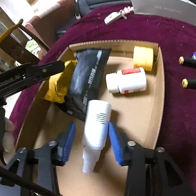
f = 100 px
Give me the width of the white spray bottle located at (96, 124), please. (Unit: centimetres) Return JSON.
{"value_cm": 2.8}
farther from camera: the white spray bottle located at (96, 124) or the yellow packet located at (58, 86)? Return JSON.
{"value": "yellow packet"}
